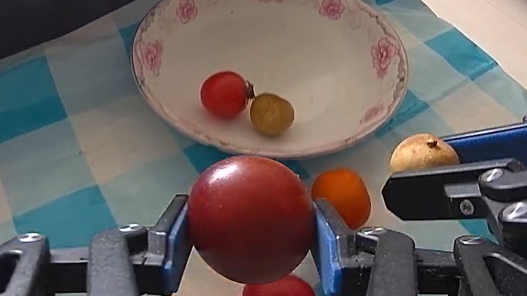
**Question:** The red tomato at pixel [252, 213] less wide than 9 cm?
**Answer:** yes

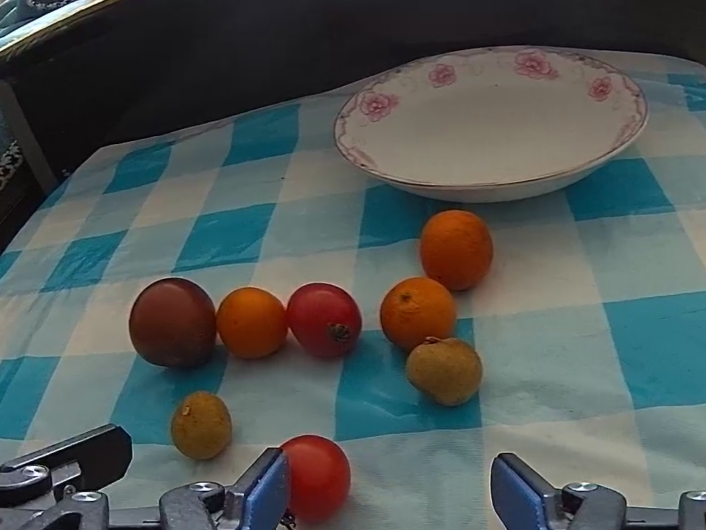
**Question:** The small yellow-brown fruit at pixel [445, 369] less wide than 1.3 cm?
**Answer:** no

